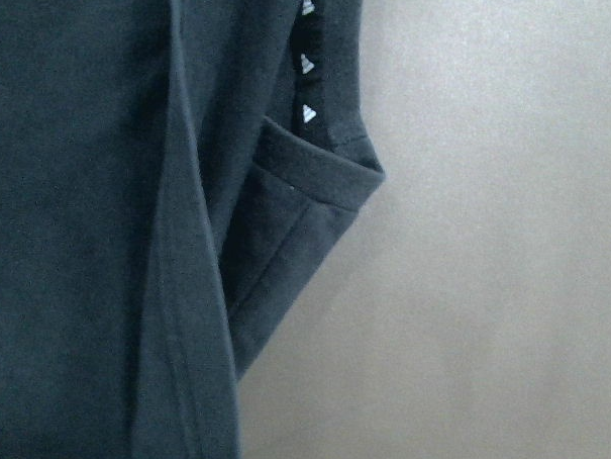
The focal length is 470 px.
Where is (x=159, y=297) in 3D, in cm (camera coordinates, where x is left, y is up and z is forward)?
(4.5, -2.1, 14.5)

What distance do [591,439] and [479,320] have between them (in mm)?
62

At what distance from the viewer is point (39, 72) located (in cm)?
15.0

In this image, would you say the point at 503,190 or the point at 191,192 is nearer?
the point at 191,192

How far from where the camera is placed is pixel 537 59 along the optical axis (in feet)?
0.605

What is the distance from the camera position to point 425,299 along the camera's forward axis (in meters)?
0.170

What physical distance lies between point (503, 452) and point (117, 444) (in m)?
0.133

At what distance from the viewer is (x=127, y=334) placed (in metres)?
0.149

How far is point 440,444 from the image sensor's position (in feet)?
0.546

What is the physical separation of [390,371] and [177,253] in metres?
0.085

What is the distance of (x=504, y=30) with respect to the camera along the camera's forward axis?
0.602ft

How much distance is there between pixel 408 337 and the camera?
168 mm

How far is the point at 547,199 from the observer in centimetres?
18.0

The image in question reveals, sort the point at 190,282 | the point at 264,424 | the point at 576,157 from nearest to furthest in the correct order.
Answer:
the point at 190,282 → the point at 264,424 → the point at 576,157

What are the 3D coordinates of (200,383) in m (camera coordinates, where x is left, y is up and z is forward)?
(0.031, -0.045, 0.138)

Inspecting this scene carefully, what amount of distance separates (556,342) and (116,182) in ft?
0.552

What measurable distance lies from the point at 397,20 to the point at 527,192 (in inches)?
3.26

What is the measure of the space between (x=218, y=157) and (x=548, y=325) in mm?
136

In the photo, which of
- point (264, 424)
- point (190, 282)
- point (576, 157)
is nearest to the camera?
point (190, 282)

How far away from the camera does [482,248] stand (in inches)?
6.88

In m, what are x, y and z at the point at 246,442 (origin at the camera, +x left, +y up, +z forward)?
(0.020, -0.071, 0.158)

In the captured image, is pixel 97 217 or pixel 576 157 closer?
pixel 97 217
